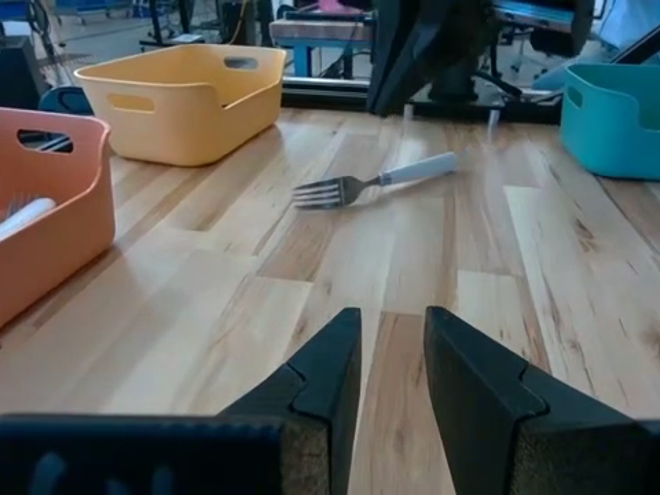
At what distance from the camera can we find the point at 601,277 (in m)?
0.27

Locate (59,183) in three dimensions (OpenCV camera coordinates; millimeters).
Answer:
(-190, -45, 324)

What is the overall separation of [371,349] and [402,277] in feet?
0.22

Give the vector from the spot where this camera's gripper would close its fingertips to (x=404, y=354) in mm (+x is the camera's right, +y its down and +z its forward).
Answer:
(21, 34, 114)

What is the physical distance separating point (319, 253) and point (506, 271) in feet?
0.41

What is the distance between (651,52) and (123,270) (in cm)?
58.6

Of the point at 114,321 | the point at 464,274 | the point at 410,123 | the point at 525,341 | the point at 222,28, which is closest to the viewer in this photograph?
the point at 525,341

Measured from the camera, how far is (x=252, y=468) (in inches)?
1.38

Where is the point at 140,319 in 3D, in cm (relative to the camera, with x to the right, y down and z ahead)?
(-10.3, 4.0, 25.0)

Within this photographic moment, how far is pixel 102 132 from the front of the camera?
286 mm

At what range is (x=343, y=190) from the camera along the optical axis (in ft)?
1.16

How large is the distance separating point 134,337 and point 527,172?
363 millimetres

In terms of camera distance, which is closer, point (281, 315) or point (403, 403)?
point (403, 403)

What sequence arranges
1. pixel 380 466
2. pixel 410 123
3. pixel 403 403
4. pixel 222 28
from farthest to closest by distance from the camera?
pixel 222 28 > pixel 410 123 > pixel 403 403 > pixel 380 466

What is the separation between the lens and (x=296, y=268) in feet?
0.95

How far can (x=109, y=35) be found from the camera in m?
5.51

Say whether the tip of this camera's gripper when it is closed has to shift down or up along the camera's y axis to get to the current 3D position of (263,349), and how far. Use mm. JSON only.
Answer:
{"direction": "down", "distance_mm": 32}

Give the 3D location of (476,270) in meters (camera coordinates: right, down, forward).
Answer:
(0.096, 0.015, 0.284)

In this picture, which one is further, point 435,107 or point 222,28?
point 222,28

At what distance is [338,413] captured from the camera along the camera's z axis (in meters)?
0.06

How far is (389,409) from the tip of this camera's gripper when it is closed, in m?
0.10

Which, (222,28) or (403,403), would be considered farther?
(222,28)

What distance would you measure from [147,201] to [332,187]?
0.15 metres

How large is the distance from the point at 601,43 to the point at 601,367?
160.3 centimetres

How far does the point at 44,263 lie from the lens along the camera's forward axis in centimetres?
25.5

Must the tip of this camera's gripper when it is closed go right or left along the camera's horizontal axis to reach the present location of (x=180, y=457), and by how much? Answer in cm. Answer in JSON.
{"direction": "left", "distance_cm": 2.9}

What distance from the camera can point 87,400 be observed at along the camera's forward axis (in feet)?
0.67
